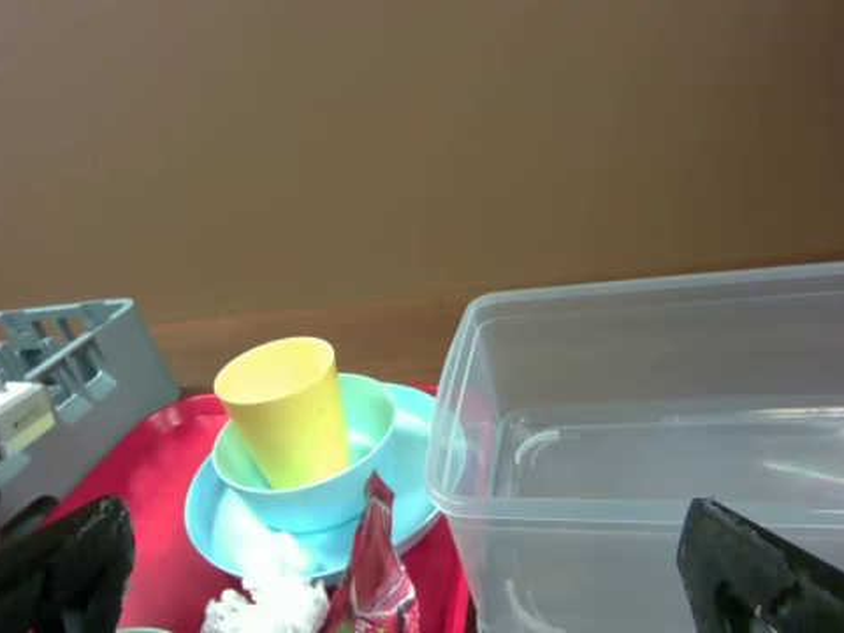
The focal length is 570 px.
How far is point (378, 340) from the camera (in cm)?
56.7
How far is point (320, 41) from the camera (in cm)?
53.8
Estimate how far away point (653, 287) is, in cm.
33.4
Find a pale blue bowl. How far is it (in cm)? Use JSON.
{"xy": [308, 509], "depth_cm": 31.6}
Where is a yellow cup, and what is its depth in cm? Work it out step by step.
Pixel: (296, 433)
Edge pixels: (229, 423), (342, 404)
Span in the image = √((342 − 229)² + (423 − 404)²) = 115 px
Real span ≈ 6.7 cm
Depth = focal length × real span ÷ span in the image = 570 × 6.7 ÷ 115 = 33.2 cm
